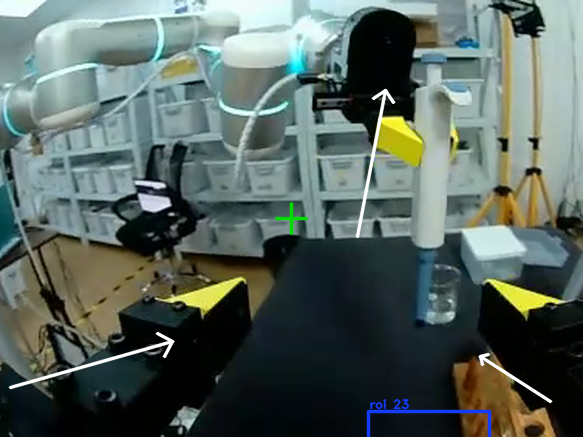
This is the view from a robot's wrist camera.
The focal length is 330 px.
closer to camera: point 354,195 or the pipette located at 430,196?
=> The nearer one is the pipette located at 430,196.
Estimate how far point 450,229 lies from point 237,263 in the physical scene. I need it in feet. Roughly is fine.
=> I'd say 5ft.
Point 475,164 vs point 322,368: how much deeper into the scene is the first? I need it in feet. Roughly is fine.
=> Estimated 5ft.
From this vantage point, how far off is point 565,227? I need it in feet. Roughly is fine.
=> Estimated at 6ft.
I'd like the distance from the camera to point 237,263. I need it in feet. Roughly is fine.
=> It's roughly 8ft from the lens.
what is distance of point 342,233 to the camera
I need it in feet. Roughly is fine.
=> Roughly 7ft.
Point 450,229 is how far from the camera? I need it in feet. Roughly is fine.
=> Somewhere near 6ft.
